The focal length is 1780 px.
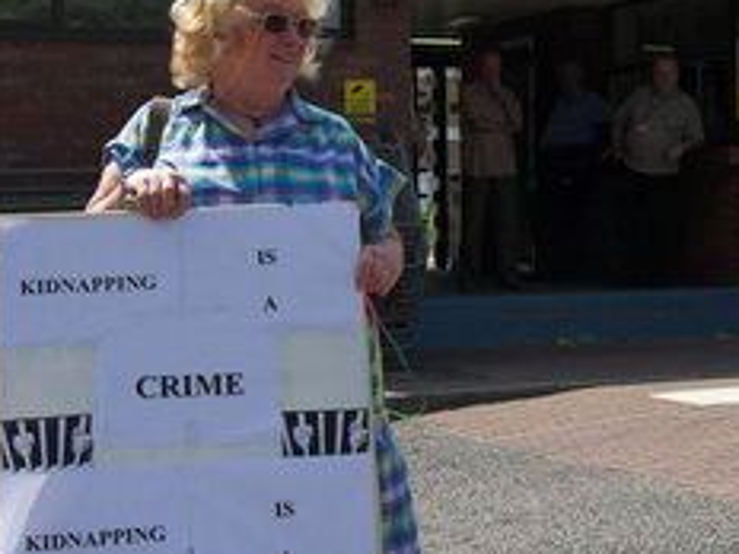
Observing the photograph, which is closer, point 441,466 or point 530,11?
point 441,466

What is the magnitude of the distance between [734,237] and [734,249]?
4.2 inches

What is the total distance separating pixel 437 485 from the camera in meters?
7.69

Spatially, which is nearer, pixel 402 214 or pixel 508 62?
pixel 402 214

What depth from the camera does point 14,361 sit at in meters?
3.46

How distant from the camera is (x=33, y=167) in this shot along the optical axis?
13.0 metres

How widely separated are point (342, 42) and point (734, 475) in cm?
705

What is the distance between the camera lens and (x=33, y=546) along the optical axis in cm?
345

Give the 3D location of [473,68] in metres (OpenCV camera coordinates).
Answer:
(1.06, -2.13, 18.09)

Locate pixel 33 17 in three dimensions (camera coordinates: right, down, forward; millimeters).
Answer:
(-2409, -1873, 13097)

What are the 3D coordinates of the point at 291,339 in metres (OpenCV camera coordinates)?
(-0.15, 0.12, 3.50)

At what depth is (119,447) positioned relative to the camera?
347 cm

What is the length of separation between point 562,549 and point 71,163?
25.4ft

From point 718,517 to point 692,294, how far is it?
785 centimetres

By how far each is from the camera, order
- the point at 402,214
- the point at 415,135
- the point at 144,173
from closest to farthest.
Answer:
the point at 144,173 < the point at 402,214 < the point at 415,135

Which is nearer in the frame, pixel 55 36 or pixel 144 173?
pixel 144 173

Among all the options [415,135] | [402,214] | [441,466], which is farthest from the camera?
[415,135]

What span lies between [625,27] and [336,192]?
44.6 ft

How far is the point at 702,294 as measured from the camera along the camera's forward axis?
14331mm

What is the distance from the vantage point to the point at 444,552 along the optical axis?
6.26m

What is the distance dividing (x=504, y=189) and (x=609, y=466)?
25.3ft

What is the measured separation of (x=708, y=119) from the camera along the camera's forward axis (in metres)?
15.4

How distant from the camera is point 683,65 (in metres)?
15.8
